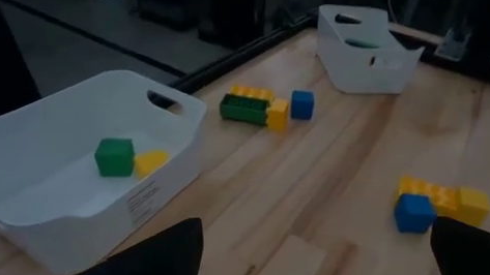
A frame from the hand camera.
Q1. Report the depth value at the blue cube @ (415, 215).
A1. Looking through the camera, the blue cube @ (415, 215) is about 33.6 centimetres away.

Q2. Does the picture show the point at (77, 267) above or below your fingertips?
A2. In the picture, the point at (77, 267) is below the fingertips.

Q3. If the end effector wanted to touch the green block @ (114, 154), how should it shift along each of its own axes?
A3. The fingertips will meet the green block @ (114, 154) after a gripper-frame move of 19.0 centimetres to the left, 3.9 centimetres down and 22.9 centimetres forward.

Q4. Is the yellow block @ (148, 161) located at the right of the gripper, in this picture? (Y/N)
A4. N

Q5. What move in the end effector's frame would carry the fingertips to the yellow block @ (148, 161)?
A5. The fingertips will meet the yellow block @ (148, 161) after a gripper-frame move of 15.5 centimetres to the left, 4.6 centimetres down and 22.8 centimetres forward.

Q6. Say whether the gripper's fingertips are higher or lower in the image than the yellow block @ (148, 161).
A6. In the image, the gripper's fingertips appear lower than the yellow block @ (148, 161).

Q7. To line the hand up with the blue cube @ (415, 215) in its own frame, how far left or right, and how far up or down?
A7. The alignment correction needed for the blue cube @ (415, 215) in the tool frame is 11.5 centimetres to the right and 9.6 centimetres down.

